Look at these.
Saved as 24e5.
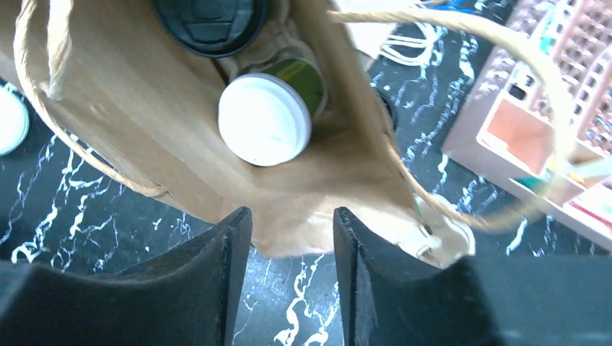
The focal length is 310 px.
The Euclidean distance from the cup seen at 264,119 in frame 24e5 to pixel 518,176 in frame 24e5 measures 31.5 cm.
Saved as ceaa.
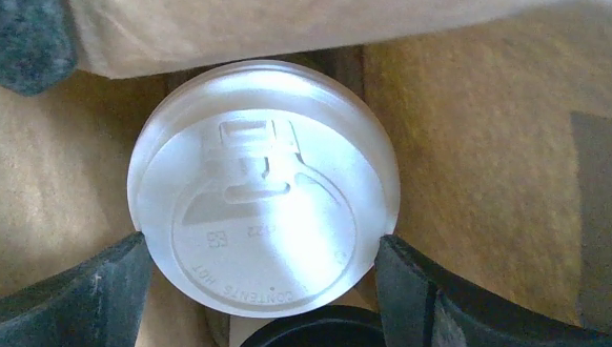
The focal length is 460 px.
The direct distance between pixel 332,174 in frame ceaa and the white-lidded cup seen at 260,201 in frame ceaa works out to 2.3 cm.
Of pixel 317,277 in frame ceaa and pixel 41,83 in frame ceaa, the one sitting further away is pixel 317,277 in frame ceaa.
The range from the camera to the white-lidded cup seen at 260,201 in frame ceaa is 13.6 cm.
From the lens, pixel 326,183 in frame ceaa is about 13.2 cm away.
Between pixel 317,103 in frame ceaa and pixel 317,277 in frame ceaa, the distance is 5.7 cm.
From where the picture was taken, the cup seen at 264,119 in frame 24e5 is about 27.4 cm away.
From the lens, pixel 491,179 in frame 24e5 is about 42.9 cm away.
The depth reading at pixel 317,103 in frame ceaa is 12.4 cm.
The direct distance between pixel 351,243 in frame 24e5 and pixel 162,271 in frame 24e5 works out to 5.4 cm.
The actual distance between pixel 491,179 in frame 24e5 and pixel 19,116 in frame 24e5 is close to 62.5 cm.
